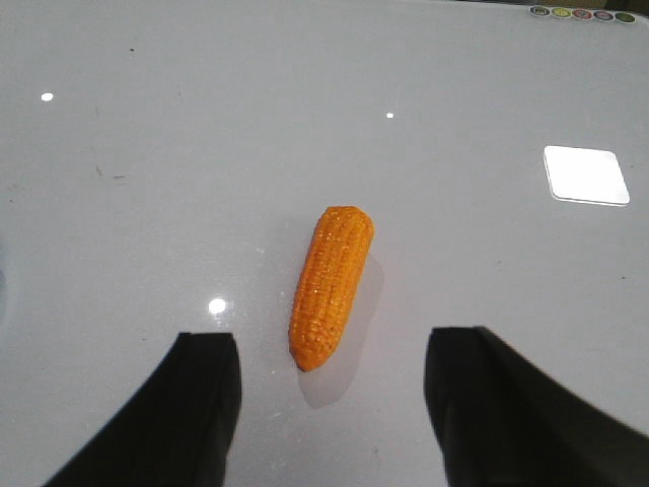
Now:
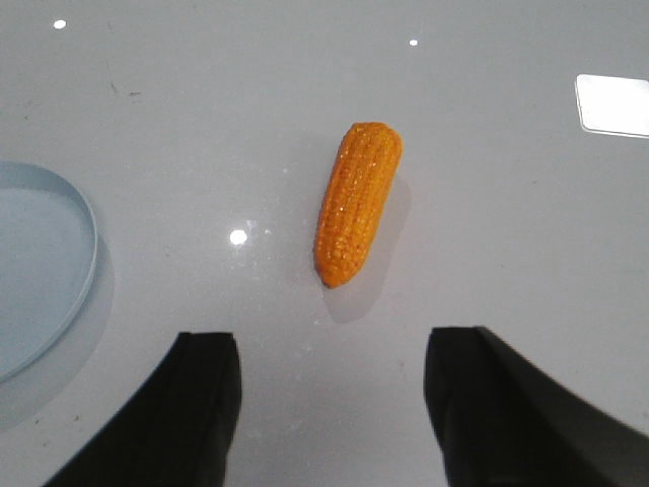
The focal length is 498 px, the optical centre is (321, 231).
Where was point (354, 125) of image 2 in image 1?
[328, 209]
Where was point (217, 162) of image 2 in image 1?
[196, 244]
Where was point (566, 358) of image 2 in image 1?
hidden
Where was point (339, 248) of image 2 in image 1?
[313, 330]
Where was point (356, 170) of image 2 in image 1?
[330, 253]
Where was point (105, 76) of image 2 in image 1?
[90, 162]
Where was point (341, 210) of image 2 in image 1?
[315, 292]
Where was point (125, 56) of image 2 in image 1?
[110, 142]
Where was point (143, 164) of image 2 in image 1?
[123, 247]
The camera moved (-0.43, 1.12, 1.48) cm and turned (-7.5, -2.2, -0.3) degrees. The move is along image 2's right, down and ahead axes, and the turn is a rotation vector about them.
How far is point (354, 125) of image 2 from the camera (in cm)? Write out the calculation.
In image 1: (328, 209)
Lens distortion: small
With the camera's turn undone = (328, 209) rotated by (7.5, 2.2, 0.3) degrees = (348, 143)
Disparity in y = 143 - 125 = 18 px
Pixels from centre = 143 - 231 = -88 px
Depth = (focal length × move down - pixels from centre × move ahead) / disparity = (498 × 1.12 - (-88) × 1.48) / 18 = (557.76 - (-130.24)) / 18 = 688 / 18 = 38.2 cm
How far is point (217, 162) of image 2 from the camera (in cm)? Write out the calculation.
In image 1: (196, 244)
Lens distortion: small
With the camera's turn undone = (196, 244) rotated by (7.5, 2.2, 0.3) degrees = (216, 178)
Disparity in y = 178 - 162 = 16 px
Pixels from centre = 178 - 231 = -53 px
Depth = (focal length × move down - pixels from centre × move ahead) / disparity = (498 × 1.12 - (-53) × 1.48) / 16 = (557.76 - (-78.44)) / 16 = 636.2 / 16 = 39.8 cm
